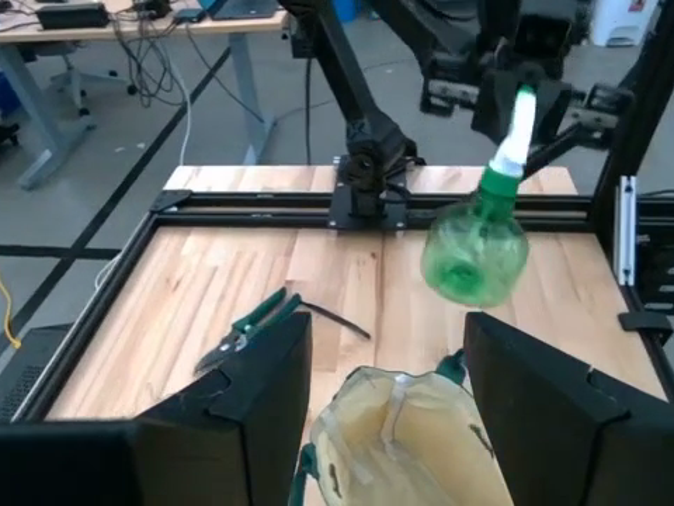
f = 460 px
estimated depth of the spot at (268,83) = 3.21 m
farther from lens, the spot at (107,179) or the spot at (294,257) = the spot at (107,179)
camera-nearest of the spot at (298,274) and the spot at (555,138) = the spot at (555,138)
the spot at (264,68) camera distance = 3.39 m
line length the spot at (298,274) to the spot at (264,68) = 3.08 m
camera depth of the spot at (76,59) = 3.57 m
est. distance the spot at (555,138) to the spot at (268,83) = 3.05 m
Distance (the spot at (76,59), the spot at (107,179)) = 1.70 m
